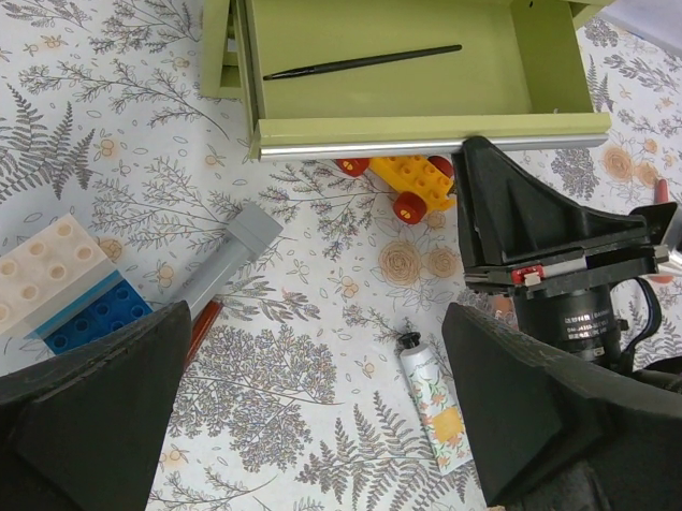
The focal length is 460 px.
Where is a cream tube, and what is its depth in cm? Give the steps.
Position in the image: (435, 403)
Endpoints: (409, 332), (459, 466)
Span in the image = sqrt((459 - 409)^2 + (466 - 332)^2) = 143 px
Physical span ≈ 11.8 cm
Distance from the camera = focal length * physical span / span in the image = 460 * 11.8 / 143 = 38.0 cm
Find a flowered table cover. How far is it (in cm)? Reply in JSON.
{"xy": [68, 125], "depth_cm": 34.9}
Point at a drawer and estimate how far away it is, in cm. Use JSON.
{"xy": [502, 91], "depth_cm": 36.3}
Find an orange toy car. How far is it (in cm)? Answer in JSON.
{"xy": [416, 175], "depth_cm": 38.9}
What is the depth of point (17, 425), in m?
0.065
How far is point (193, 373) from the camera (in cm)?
33.6
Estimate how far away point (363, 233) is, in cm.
39.5
